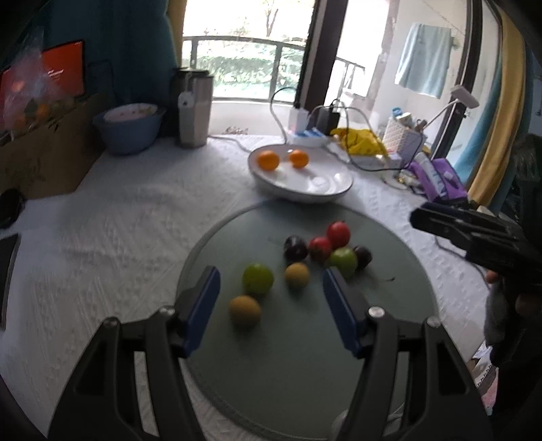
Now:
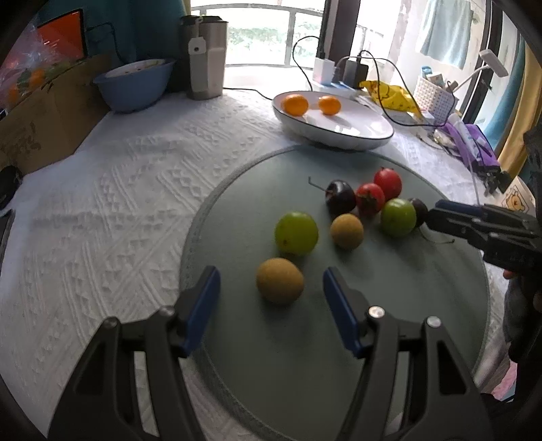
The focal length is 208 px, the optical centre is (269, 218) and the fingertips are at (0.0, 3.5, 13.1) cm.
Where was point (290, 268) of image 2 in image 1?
[250, 304]
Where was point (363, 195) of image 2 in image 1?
[312, 247]
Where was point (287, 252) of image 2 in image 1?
[250, 291]
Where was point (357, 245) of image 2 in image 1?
[304, 286]
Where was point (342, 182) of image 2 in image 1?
[297, 237]
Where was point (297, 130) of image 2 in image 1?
[266, 188]
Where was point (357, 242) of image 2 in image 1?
[304, 285]
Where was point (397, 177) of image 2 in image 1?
[346, 229]
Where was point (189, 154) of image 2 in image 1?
[178, 207]
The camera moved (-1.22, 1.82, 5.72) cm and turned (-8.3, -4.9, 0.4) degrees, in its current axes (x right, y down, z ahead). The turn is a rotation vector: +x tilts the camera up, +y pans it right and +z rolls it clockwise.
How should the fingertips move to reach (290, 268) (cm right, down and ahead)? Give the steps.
Same point in image 1: (250, 304)
Lens distortion: too large to triangulate
Estimated depth ≈ 11.1 cm
Right of the camera = (x − centre x) × depth / focal length = (290 − 269) × 11.1 / 208 = 1.1 cm
Down from the camera = (y − centre y) × depth / focal length = (268 − 218) × 11.1 / 208 = 2.7 cm
From the fingertips = (right, down, depth) − fingertips = (1.1, 2.7, 11.1) − (0.0, 3.5, 13.1) = (1.1, -0.8, -2.0) cm
Between the fingers? maybe
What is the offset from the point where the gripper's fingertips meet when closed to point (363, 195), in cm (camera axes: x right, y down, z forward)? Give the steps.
Same point in image 1: (312, 247)
Lens distortion: too large to triangulate
Estimated depth ≈ 15.6 cm
Right of the camera ≈ 7.7 cm
Down from the camera ≈ -1.9 cm
From the fingertips = (right, down, depth) − fingertips = (7.7, -1.9, 15.6) − (0.0, 3.5, 13.1) = (7.7, -5.4, 2.5) cm
Between the fingers? no
